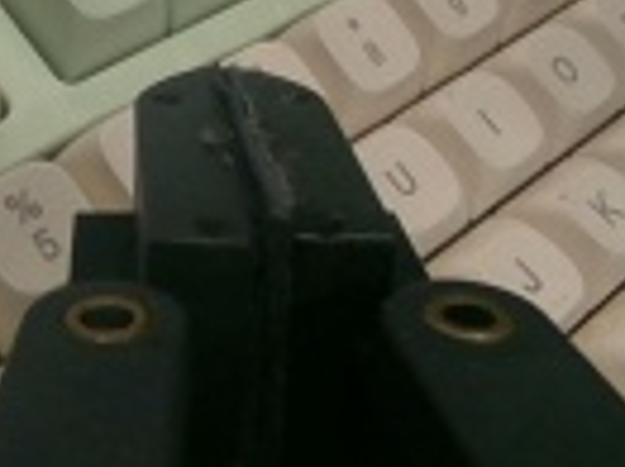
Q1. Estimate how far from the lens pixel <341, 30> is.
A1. 0.145 m

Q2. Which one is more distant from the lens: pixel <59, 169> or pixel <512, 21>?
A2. pixel <512, 21>

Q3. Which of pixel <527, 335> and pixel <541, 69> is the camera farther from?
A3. pixel <541, 69>

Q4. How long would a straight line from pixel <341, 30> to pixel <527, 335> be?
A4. 0.080 m

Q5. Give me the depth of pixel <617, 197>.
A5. 0.154 m

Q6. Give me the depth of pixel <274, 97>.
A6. 0.098 m

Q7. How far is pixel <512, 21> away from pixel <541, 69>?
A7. 0.011 m

